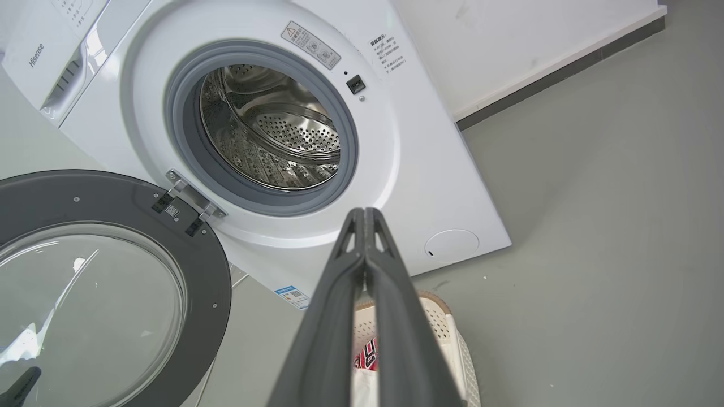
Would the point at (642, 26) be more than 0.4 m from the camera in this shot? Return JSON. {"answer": true}
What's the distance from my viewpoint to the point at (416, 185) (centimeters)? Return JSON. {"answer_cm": 50.8}
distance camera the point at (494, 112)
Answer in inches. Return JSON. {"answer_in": 39.3}
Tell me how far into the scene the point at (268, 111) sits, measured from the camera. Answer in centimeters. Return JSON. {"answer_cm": 85.8}
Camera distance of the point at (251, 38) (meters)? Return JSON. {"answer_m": 0.391}
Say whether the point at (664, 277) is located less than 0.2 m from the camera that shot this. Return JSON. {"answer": false}
